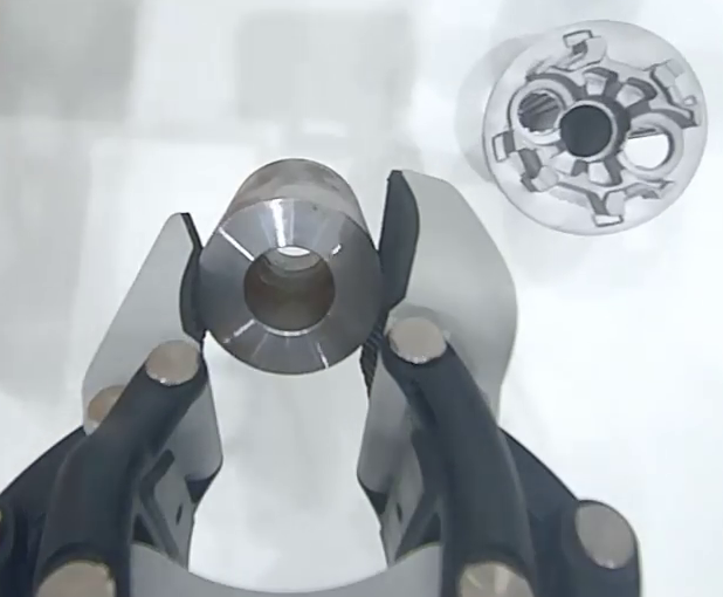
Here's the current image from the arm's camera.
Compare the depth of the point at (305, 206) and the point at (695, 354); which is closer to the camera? point at (305, 206)
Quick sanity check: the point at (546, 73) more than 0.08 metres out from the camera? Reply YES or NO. YES.
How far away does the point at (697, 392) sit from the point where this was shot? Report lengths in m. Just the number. 0.230
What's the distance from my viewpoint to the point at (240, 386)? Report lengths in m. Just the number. 0.248
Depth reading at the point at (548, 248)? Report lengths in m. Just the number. 0.221
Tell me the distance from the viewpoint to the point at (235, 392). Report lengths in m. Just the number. 0.249
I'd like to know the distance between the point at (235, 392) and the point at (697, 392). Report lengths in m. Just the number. 0.182
